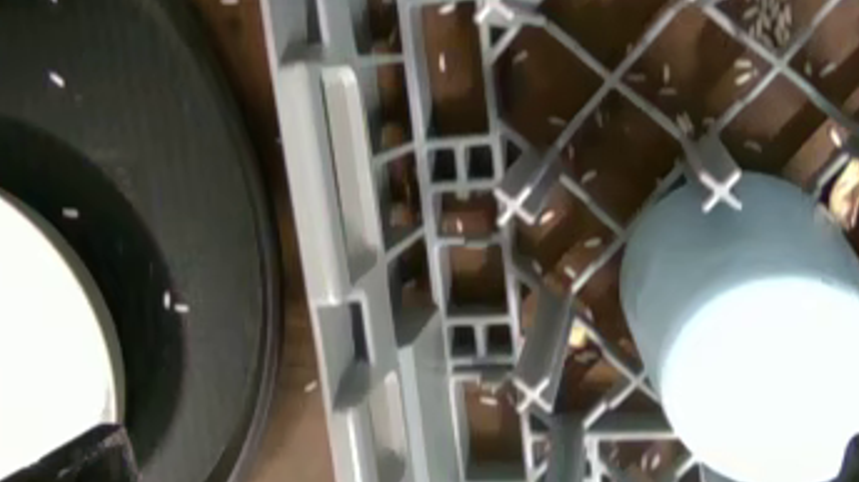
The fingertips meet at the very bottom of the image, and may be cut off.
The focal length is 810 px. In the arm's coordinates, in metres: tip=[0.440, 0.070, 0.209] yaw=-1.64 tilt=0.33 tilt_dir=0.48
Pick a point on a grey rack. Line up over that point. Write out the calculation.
Grey rack: at (330, 228)
Spot straight below the gripper: (576, 190)
Offset right in the picture ≈ -0.063 m
Offset up in the picture ≈ 0.001 m
Picture right, in the arm's axes = (cos(yaw), sin(yaw)) = (cos(-1.64), sin(-1.64)) = (-0.069, -0.998)
Picture up, in the arm's axes = (-sin(yaw), cos(yaw)) = (0.998, -0.069)
Move = offset right * picture right + offset up * picture up = -0.063 * (-0.069, -0.998) + 0.001 * (0.998, -0.069) = (0.005, 0.063) m
New position = tip + move = (0.440, 0.070) + (0.005, 0.063) = (0.445, 0.133) m
Distance to move = sqrt(0.005^2 + 0.063^2) = 0.063 m
Lined up before moving (within 0.02 m)? 0.063 >= 0.02, so no
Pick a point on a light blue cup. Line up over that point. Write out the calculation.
Light blue cup: at (760, 340)
Spot straight below the gripper: (576, 190)
Offset right in the picture ≈ 0.049 m
Offset up in the picture ≈ -0.019 m
Picture right, in the arm's axes = (cos(yaw), sin(yaw)) = (cos(-1.64), sin(-1.64)) = (-0.069, -0.998)
Picture up, in the arm's axes = (-sin(yaw), cos(yaw)) = (0.998, -0.069)
Move = offset right * picture right + offset up * picture up = 0.049 * (-0.069, -0.998) + (-0.019) * (0.998, -0.069) = (-0.022, -0.048) m
New position = tip + move = (0.440, 0.070) + (-0.022, -0.048) = (0.418, 0.022) m
Distance to move = sqrt((-0.022)^2 + (-0.048)^2) = 0.053 m
Lined up before moving (within 0.02 m)? 0.053 >= 0.02, so no
